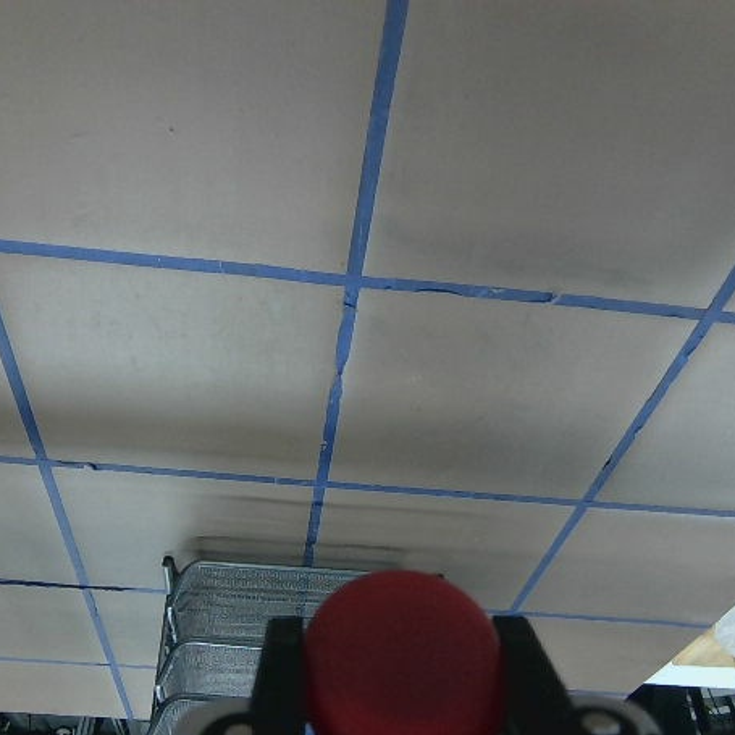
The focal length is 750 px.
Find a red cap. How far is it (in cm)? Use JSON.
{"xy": [406, 698], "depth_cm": 12.7}
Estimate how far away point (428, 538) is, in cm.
73.3
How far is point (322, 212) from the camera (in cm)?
44.1
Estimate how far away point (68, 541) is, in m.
0.75
